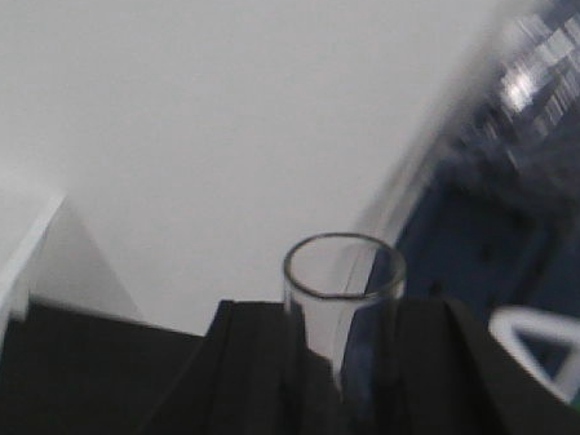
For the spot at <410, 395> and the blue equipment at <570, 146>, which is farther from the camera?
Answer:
The blue equipment at <570, 146>.
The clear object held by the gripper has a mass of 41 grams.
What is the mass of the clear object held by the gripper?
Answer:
41 grams
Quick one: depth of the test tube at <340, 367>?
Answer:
102 mm.
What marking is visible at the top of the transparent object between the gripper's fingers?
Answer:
A grey, ring-shaped outline marks its rim.
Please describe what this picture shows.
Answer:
A dark gripper holds a clear, tube-like object with a round rim in front of a pale surface and a dark blue area.
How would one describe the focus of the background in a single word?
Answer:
Blurred
